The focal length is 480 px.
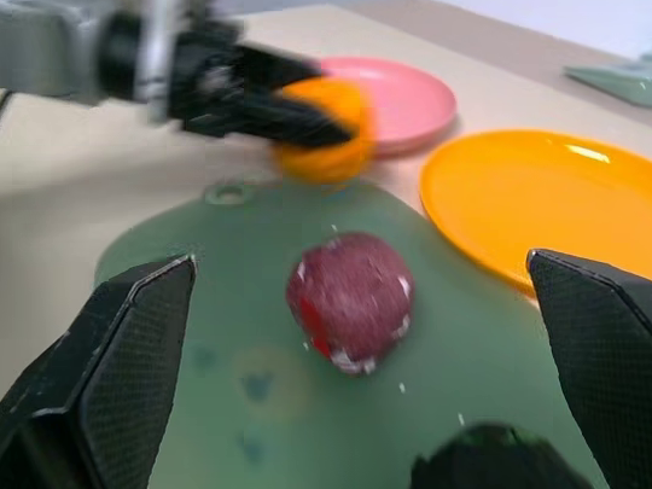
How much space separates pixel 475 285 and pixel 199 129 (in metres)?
0.18

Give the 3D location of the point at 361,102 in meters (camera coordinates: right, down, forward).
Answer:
(0.022, -0.087, 0.291)

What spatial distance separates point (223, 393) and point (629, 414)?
181mm

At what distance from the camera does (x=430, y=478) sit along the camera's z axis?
14.6cm

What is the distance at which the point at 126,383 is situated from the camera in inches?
2.60

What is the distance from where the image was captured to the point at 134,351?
0.07 meters

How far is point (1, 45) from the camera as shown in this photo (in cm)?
22.9

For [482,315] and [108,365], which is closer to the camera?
[108,365]

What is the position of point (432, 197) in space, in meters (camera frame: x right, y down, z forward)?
(0.075, -0.033, 0.338)

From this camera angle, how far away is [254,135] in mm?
269

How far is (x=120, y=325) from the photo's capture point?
0.215 feet

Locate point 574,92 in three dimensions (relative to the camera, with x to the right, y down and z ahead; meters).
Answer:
(0.266, -0.164, 0.514)

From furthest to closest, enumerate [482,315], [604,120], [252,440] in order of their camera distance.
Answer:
[604,120]
[482,315]
[252,440]

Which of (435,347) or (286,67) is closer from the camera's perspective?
(435,347)

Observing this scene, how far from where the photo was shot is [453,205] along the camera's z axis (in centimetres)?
33.5

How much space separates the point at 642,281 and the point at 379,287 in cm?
13.9

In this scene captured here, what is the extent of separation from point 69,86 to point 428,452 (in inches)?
10.08

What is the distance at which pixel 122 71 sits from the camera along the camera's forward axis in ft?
0.82

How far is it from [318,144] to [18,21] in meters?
0.16

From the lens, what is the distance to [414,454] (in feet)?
0.65

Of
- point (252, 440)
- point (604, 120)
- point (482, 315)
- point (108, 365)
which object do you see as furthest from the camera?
point (604, 120)

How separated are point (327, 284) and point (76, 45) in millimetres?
177

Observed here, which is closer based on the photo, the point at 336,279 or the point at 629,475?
the point at 629,475
